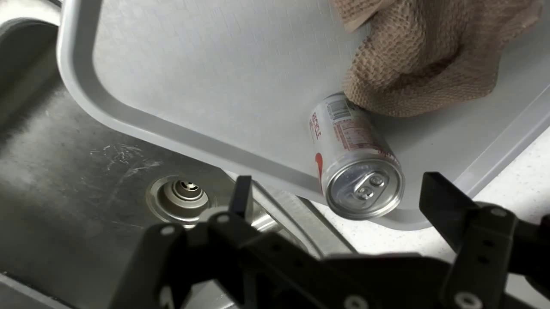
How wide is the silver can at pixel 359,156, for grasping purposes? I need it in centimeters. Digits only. 5.1
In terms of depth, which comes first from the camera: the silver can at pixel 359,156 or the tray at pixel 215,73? silver can
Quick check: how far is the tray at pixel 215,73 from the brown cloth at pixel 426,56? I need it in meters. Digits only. 0.167
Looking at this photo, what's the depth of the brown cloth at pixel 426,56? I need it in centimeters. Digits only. 22.6
